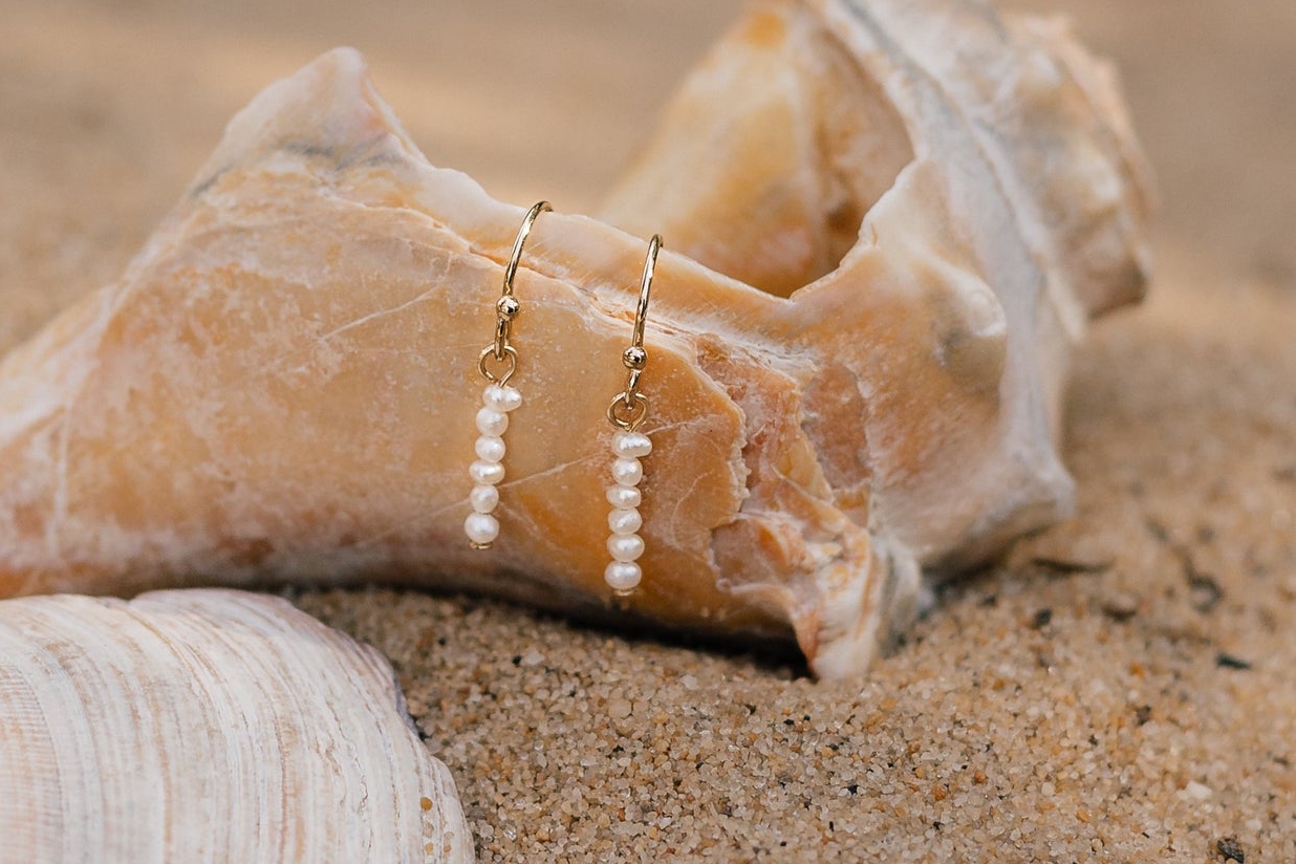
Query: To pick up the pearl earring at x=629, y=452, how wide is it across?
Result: Approximately 0.3 cm.
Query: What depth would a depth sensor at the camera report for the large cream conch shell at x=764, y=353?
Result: Approximately 17.8 cm.
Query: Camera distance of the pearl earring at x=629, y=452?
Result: Approximately 17.3 cm.
